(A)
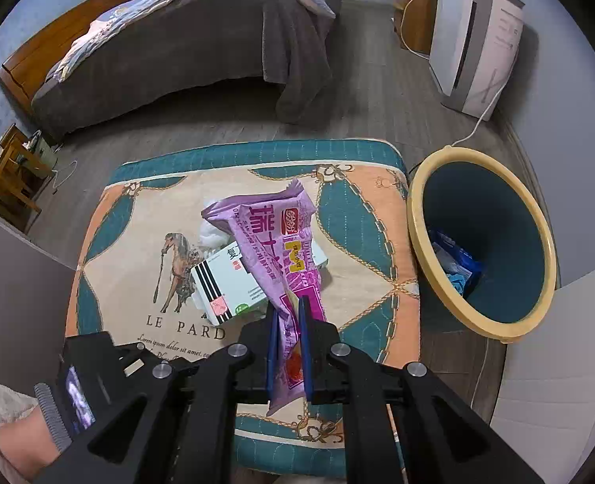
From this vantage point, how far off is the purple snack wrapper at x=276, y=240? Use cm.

12.5 cm

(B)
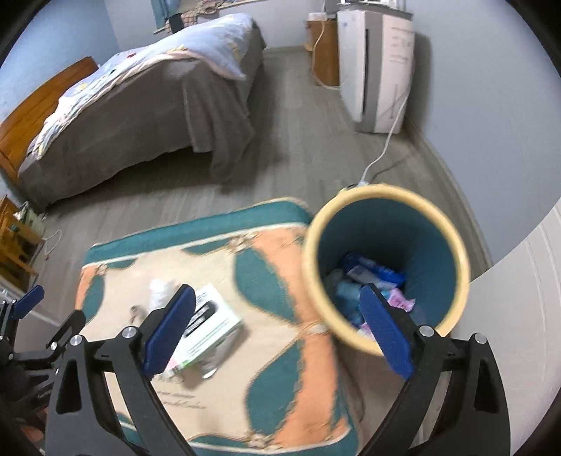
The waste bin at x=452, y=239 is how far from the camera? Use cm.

25.8 cm

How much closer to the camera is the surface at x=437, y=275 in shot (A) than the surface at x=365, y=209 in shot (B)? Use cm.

13.9 cm

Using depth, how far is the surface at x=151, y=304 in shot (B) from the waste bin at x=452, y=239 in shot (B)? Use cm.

47.6 cm

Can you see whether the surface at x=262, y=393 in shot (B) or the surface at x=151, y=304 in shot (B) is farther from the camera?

the surface at x=151, y=304 in shot (B)

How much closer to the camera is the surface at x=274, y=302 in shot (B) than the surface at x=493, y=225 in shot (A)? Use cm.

4.6 cm

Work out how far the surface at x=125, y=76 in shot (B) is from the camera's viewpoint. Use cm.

46.8 cm

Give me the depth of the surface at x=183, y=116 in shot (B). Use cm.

58.3 cm

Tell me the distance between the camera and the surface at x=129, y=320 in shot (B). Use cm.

28.8 cm

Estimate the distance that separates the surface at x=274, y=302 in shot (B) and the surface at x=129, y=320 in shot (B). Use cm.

26.4 cm

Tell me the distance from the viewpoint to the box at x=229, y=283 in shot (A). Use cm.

22.5 cm

